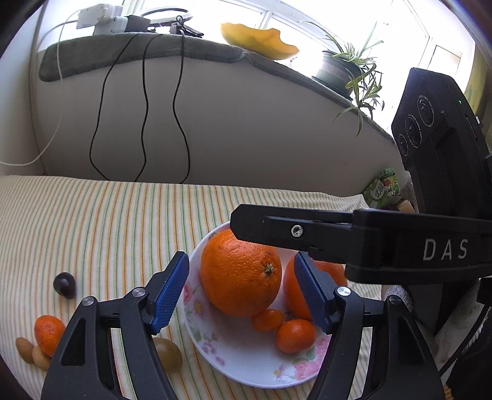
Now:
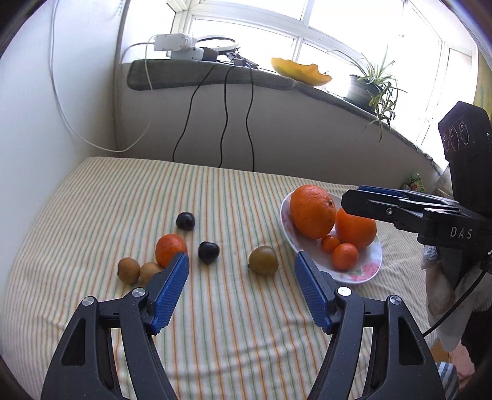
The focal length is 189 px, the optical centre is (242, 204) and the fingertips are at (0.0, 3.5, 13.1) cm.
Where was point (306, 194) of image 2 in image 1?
[223, 256]
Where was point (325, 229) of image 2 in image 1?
[259, 302]
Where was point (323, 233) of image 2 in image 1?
[258, 307]
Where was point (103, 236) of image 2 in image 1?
out of view
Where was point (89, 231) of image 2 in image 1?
out of view
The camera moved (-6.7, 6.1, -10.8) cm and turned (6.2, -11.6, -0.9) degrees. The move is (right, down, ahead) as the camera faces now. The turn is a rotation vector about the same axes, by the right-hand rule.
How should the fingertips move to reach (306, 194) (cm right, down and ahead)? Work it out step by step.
In image 1: (223, 256)
Lens distortion: small
Corrected for the turn = (223, 256) rotated by (-6.2, 11.6, 0.9) degrees = (260, 279)
Parallax in y = 279 − 194 = 85 px
Pixels from centre = 279 − 204 = 75 px
Depth = (focal length × move down − pixels from centre × move ahead) / parallax = (189 × 6.1 − 75 × (-10.8)) / 85 = (1152.9 − (-810)) / 85 = 1962.9 / 85 = 23.1 cm
Right of the camera ≈ 8.1 cm
Down from the camera ≈ -1.3 cm
From the fingertips = (right, down, depth) − fingertips = (8.1, -1.3, 23.1) − (0.0, 3.5, 13.1) = (8.1, -4.8, 10.0) cm
Between the fingers? no
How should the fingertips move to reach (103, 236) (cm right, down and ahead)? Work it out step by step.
In image 1: out of view, so can't triangulate
Estimated depth ≈ 18.5 cm
Right of the camera ≈ -17.1 cm
Down from the camera ≈ 4.0 cm
From the fingertips = (right, down, depth) − fingertips = (-17.1, 4.0, 18.5) − (0.0, 3.5, 13.1) = (-17.1, 0.5, 5.4) cm
Between the fingers? no
